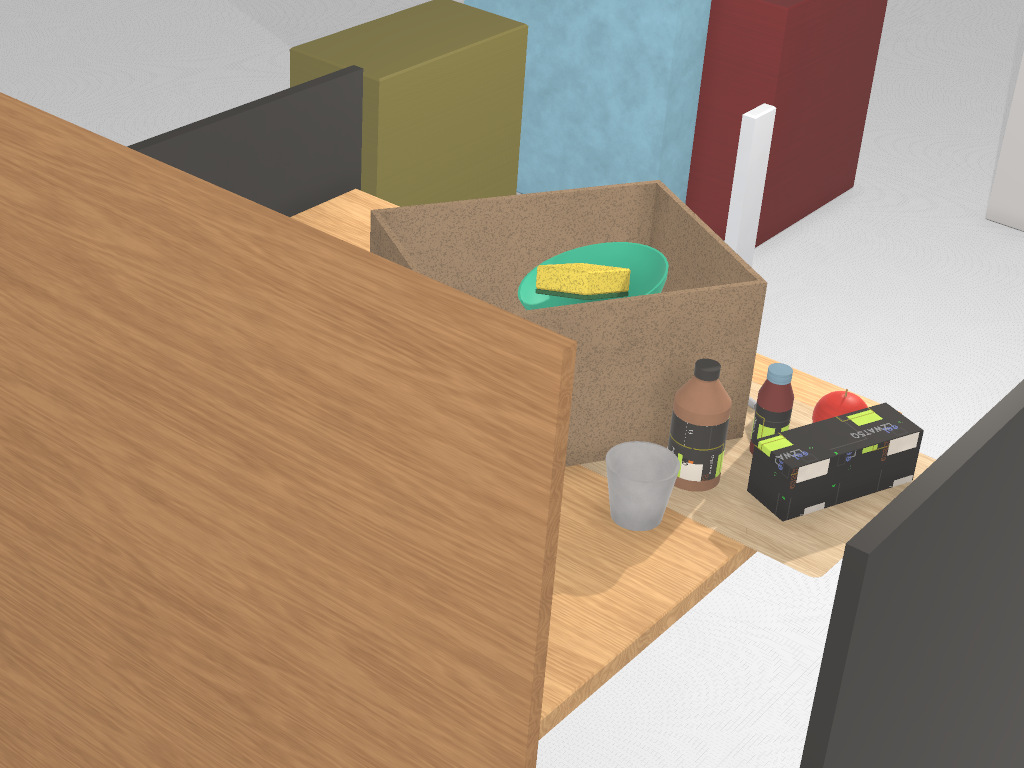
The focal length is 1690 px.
1. Quick check: how far is the sponge at [582, 281] from the box at [834, 461] in cm?
It comes to 37 centimetres.
2. Judging from the image, how far is point [771, 464] from the bottle at [700, 428] in cm?
Best guess: 9 centimetres.
3. Please tell me the depth of the box at [834, 461] as seen from the camera. (in cm)
Approximately 197 centimetres.
4. how about point [658, 459], is it farther than 400 centimetres from the camera
(Y/N)
N
5. What distance separates the cup at [640, 483] from the camera in cm?
Maybe 189 centimetres.
6. Looking at this photo, is the sponge at [582, 281] farther from the camera than point [798, 693]? (Y/N)
N
